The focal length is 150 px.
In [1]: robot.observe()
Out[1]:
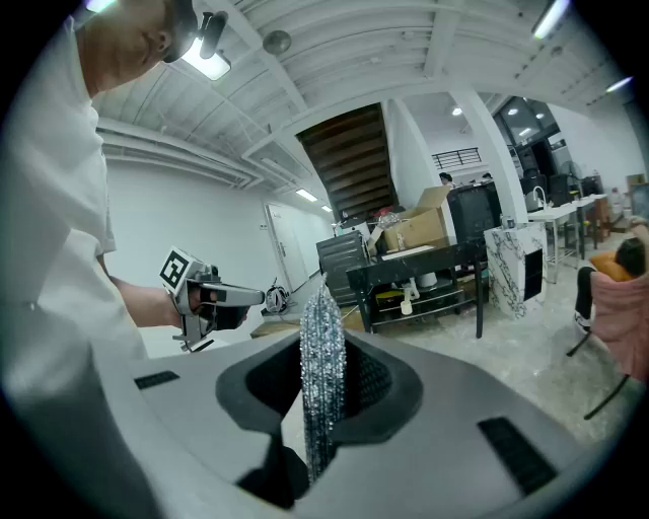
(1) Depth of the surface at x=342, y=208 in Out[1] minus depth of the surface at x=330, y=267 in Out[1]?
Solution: Approx. 1.53 meters.
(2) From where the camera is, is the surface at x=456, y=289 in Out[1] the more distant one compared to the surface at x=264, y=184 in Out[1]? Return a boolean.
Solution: False
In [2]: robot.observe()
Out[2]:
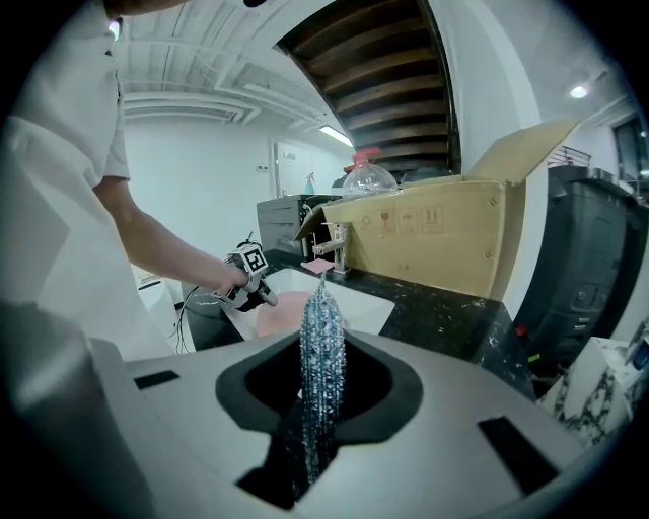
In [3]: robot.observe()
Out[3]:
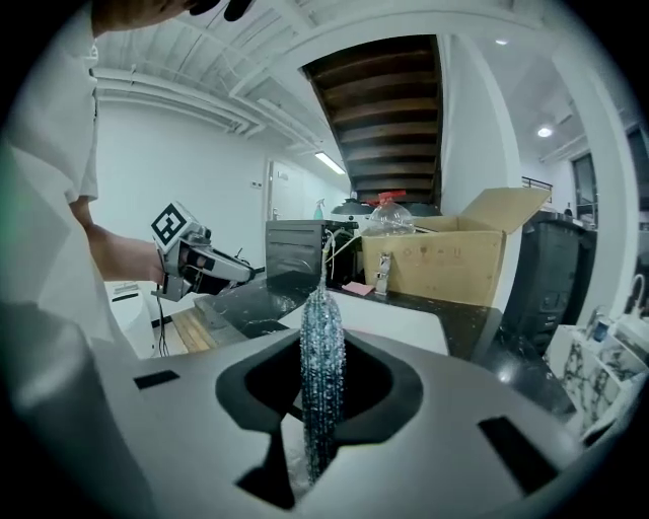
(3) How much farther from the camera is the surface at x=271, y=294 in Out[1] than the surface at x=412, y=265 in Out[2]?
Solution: 1.92 meters.
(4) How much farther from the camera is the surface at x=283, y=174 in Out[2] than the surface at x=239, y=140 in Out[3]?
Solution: 0.70 meters.
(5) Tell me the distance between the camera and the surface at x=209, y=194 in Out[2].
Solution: Approx. 1.76 meters.
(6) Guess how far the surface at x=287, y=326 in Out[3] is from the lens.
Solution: Approx. 0.36 meters.
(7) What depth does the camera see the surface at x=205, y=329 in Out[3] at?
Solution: Approx. 0.31 meters.
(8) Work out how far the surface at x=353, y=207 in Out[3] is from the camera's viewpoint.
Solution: Approx. 1.56 meters.
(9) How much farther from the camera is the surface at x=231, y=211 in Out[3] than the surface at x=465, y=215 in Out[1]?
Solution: 0.63 meters.
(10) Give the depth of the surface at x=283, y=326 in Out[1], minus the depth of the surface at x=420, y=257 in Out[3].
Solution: 1.45 meters.
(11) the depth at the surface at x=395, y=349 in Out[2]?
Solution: Approx. 0.07 meters.
